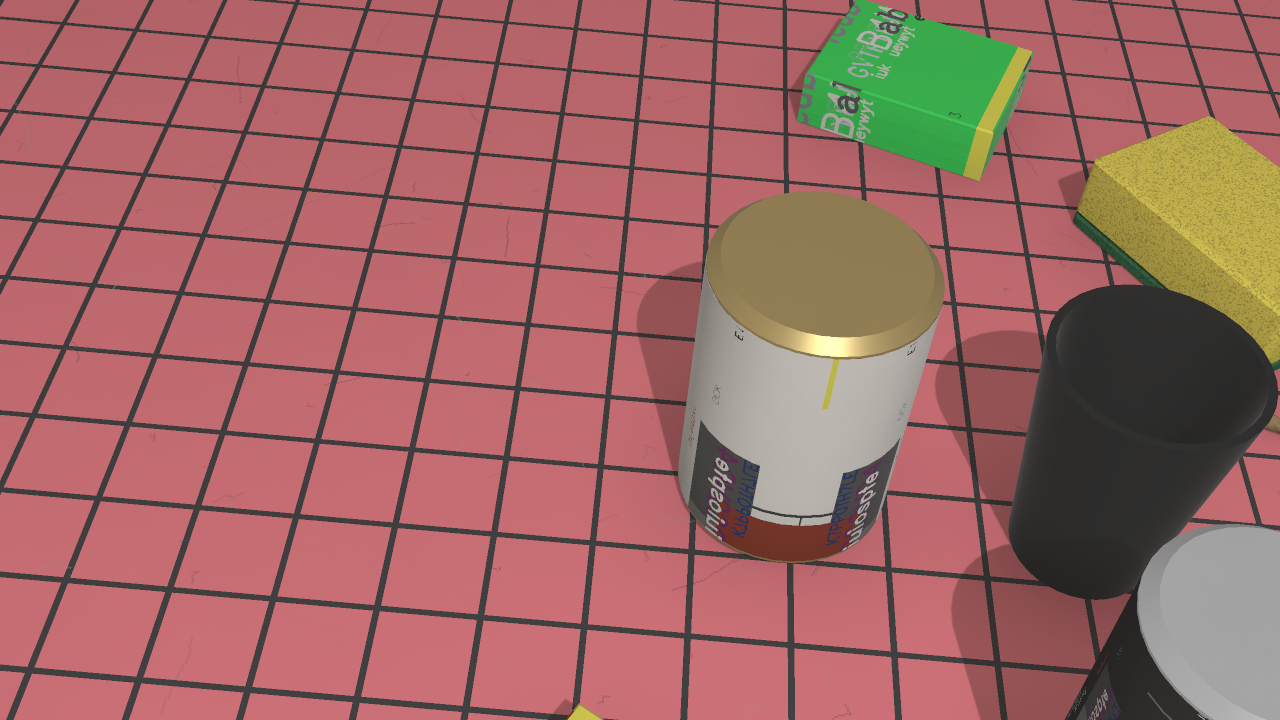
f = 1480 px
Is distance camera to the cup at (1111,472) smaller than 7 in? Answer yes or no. No.
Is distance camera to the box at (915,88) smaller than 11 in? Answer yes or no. No.
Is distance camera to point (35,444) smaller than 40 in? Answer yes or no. Yes.
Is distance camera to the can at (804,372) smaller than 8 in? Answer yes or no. No.
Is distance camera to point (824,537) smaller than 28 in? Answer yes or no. Yes.
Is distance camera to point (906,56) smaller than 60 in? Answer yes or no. Yes.
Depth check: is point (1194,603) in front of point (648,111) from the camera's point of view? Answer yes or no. Yes.
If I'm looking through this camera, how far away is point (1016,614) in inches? 19.8 in.
